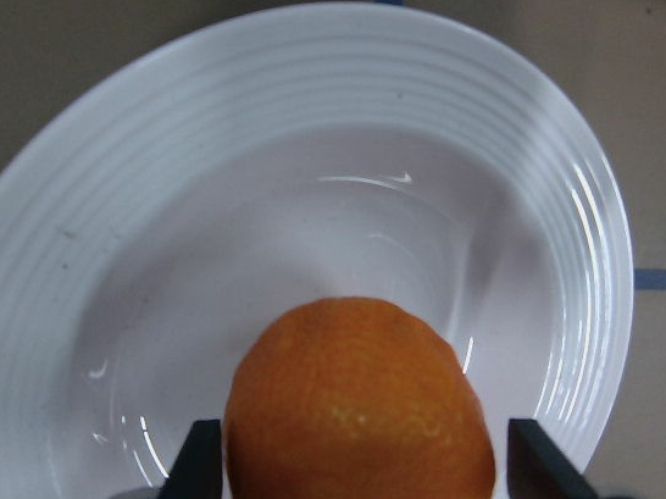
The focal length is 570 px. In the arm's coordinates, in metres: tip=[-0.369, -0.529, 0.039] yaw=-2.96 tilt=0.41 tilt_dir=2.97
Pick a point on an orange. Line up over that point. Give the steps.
Orange: pixel (355, 432)
Where the gripper would land: (360, 443)
Gap right in the image ≈ -0.012 m
Gap up in the image ≈ 0.021 m
Image right, in the arm's axes = (cos(yaw), sin(yaw)) = (cos(-2.96), sin(-2.96)) = (-0.984, -0.181)
Image up, in the arm's axes = (-sin(yaw), cos(yaw)) = (0.181, -0.984)
Move = gap right * image right + gap up * image up = -0.012 * (-0.984, -0.181) + 0.021 * (0.181, -0.984) = (0.016, -0.018) m
Goal = tip + move = (-0.369, -0.529) + (0.016, -0.018) = (-0.353, -0.547) m
Distance to move = sqrt(0.016^2 + (-0.018)^2) = 0.024 m
Lined up already (within 0.02 m)? 0.024 >= 0.02, so no
